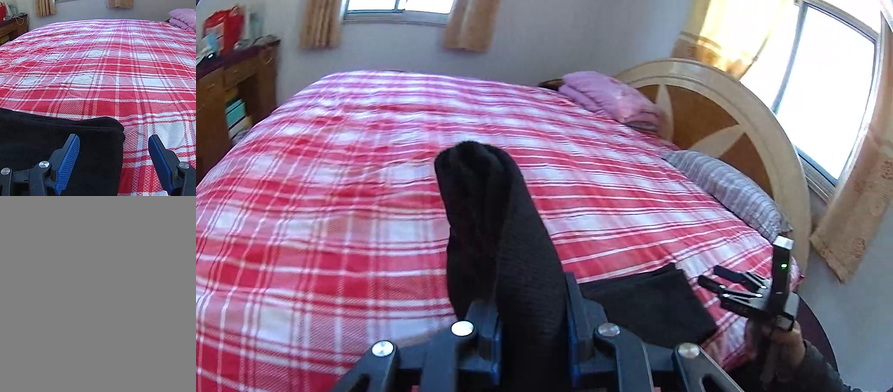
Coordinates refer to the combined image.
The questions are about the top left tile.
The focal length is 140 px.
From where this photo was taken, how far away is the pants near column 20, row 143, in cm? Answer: 18.6
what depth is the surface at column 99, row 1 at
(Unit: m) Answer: 1.862
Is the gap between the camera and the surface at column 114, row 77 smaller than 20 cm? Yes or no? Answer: No.
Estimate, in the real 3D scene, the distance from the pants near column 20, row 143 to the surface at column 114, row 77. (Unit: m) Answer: 0.255
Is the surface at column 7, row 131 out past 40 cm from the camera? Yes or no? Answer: No.
